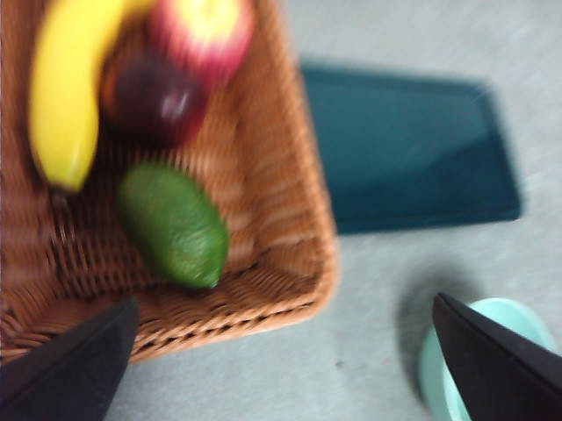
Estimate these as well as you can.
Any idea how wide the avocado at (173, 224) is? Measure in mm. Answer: 52
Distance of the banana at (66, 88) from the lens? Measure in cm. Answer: 23.5
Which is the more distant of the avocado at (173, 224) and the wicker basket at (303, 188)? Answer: wicker basket
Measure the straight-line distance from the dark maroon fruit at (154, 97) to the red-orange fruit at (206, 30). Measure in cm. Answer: 6.0
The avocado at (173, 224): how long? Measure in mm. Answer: 87
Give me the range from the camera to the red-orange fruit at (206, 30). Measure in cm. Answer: 25.7
